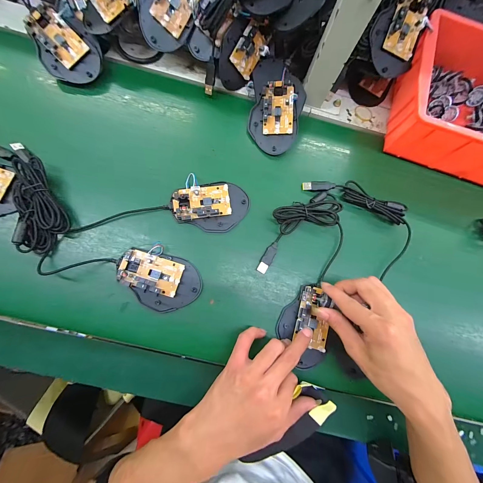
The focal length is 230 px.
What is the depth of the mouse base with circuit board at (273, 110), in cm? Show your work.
Opposite edges: (281, 60), (272, 156)
Actual span ~ 14.7 cm
Apparent span = sqrt((281 - 272)**2 + (156 - 60)**2) = 96 px
Depth = focal length * actual span / apparent span = 230 * 14.7 / 96 = 35.2 cm
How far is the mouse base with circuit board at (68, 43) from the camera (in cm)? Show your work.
Opposite edges: (32, 7), (93, 82)
Actual span ~ 13.9 cm
Apparent span = sqrt((93 - 32)**2 + (82 - 7)**2) = 97 px
Depth = focal length * actual span / apparent span = 230 * 13.9 / 97 = 33.0 cm
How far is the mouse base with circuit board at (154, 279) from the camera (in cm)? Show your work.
Opposite edges: (116, 278), (201, 278)
Actual span ~ 11.2 cm
Apparent span = 201 - 116 = 85 px
Depth = focal length * actual span / apparent span = 230 * 11.2 / 85 = 30.3 cm
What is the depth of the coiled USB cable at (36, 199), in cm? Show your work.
Opposite edges: (21, 143), (24, 252)
Actual span ~ 14.2 cm
Apparent span = sqrt((24 - 21)**2 + (252 - 143)**2) = 109 px
Depth = focal length * actual span / apparent span = 230 * 14.2 / 109 = 30.0 cm
